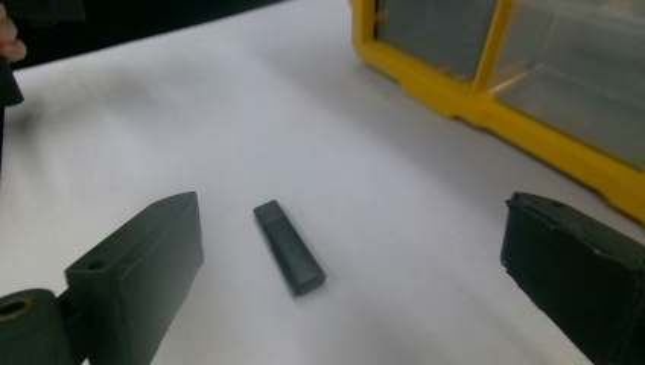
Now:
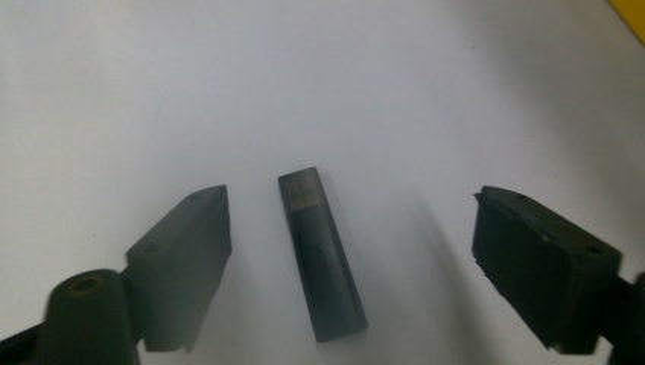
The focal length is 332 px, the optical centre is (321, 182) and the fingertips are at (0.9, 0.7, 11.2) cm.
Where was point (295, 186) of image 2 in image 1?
[264, 210]
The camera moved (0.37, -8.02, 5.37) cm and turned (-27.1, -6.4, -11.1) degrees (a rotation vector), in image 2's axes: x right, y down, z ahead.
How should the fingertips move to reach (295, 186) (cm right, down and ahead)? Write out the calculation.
Same point in image 1: (264, 210)
Lens distortion: small
Without the rotation = (264, 210) rotated by (27.1, 6.4, 11.1) degrees = (311, 39)
Disparity in y = 39 - 186 = -147 px
Pixels from centre = 39 - 182 = -143 px
Depth = (focal length * move down - pixels from centre * move ahead) / disparity = (332 * (-8.02) - (-143) * 5.37) / (-147) = (-2662.64 - (-767.91)) / (-147) = -1894.73 / (-147) = 12.9 cm
Right of the camera = (x - centre x) * depth / focal length = (295 - 321) * 12.9 / 332 = -1.0 cm
Down from the camera = (y - centre y) * depth / focal length = (186 - 182) * 12.9 / 332 = 0.2 cm
Offset = (right, down, depth) - fingertips = (-1.0, 0.2, 12.9) - (0.9, 0.7, 11.2) = (-1.9, -0.5, 1.7) cm
Would the fingertips close on that exact spot? no
